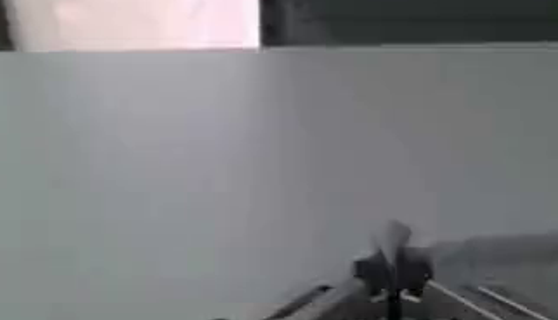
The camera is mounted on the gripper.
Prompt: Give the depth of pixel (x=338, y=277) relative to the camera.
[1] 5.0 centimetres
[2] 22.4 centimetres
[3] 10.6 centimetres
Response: [2] 22.4 centimetres

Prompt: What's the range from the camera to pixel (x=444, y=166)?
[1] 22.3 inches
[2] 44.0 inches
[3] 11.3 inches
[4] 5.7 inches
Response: [3] 11.3 inches

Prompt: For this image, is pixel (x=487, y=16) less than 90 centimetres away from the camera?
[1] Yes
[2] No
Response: [2] No

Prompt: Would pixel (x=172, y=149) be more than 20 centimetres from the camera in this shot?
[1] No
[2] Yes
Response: [2] Yes

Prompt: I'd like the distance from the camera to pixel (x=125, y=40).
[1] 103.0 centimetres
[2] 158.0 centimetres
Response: [2] 158.0 centimetres

